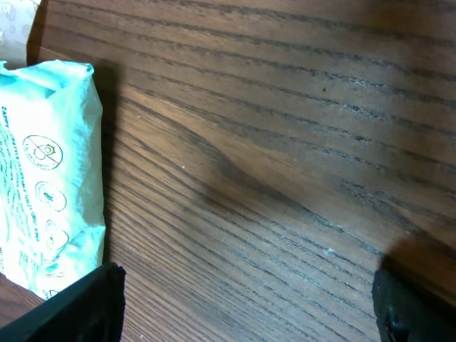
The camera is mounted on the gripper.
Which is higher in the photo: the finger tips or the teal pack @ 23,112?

The teal pack @ 23,112

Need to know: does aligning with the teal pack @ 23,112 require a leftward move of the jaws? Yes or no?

Yes

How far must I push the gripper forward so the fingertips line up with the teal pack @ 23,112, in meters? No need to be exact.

0.03 meters

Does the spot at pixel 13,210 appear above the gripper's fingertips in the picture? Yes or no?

Yes

